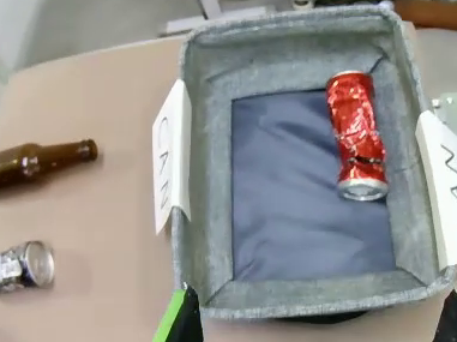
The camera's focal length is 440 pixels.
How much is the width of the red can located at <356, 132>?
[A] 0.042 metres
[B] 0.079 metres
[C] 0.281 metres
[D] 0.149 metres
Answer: [A]
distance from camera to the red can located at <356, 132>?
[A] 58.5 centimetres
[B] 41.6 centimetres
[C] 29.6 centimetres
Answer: [B]
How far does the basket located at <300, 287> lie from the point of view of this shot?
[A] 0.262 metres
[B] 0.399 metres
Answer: [B]
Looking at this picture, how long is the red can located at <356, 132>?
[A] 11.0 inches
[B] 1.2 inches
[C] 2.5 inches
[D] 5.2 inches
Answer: [D]
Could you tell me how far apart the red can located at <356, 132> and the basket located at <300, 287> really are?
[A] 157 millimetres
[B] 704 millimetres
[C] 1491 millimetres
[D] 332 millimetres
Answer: [A]
